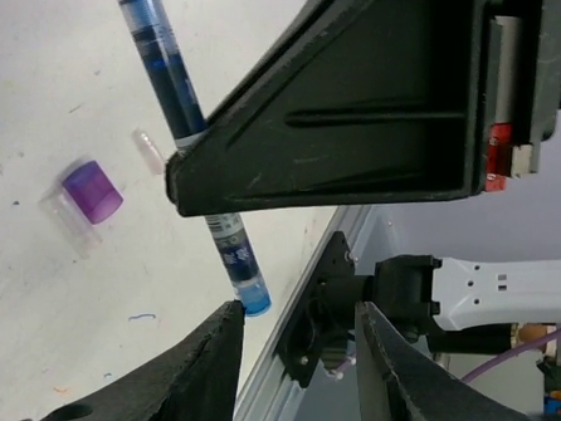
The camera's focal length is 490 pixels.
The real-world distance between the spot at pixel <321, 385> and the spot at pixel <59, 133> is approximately 40.5 cm.
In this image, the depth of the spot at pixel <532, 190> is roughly 70.0 cm.
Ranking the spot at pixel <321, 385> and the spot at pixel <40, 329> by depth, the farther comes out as the spot at pixel <321, 385>.
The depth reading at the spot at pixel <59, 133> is 30.8 cm.
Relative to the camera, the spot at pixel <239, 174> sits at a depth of 13.1 cm.
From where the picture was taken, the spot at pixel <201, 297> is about 40.7 cm away.
